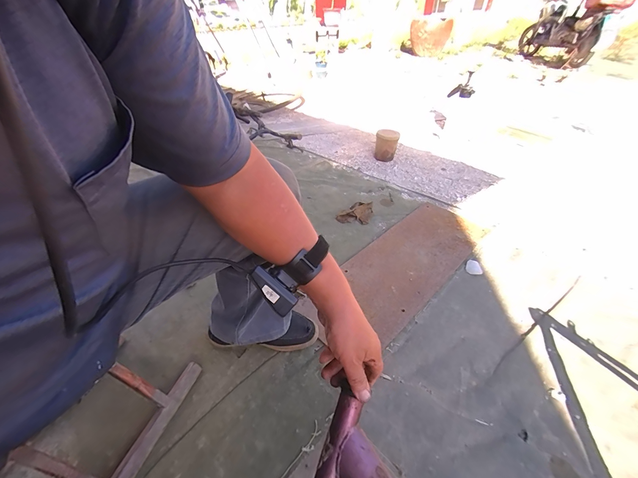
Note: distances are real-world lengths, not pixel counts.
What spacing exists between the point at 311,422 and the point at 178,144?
576mm

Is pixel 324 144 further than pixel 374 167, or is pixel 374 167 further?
pixel 324 144

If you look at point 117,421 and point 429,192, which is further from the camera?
point 429,192

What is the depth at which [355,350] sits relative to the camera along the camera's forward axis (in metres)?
0.35

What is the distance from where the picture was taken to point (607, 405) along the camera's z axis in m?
0.58

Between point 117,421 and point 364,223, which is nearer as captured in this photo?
point 117,421

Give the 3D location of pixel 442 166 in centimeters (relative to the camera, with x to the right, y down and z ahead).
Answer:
(63.4, -37.6, 146.2)

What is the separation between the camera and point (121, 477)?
1.655 feet

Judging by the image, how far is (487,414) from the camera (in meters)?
0.58

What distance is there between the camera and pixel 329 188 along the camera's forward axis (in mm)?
1298

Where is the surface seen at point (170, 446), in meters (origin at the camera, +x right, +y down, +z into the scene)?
(-0.289, 0.404, 0.551)

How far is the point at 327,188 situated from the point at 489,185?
0.74 m

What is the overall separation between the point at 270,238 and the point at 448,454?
0.54 metres

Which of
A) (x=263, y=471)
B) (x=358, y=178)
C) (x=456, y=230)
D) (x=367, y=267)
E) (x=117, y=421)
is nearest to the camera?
(x=263, y=471)

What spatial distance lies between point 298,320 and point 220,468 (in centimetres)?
31.6

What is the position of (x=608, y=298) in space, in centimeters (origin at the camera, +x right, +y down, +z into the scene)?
(78.3, 16.1, 76.8)

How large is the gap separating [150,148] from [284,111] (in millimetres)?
2245

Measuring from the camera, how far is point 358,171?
145.7cm

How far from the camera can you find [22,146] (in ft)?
0.28

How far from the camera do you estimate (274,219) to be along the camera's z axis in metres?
0.34

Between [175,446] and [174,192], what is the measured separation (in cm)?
50.2

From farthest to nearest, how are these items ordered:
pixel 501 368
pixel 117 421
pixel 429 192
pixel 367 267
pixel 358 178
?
pixel 358 178
pixel 429 192
pixel 367 267
pixel 501 368
pixel 117 421

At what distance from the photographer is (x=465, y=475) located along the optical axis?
0.51 meters
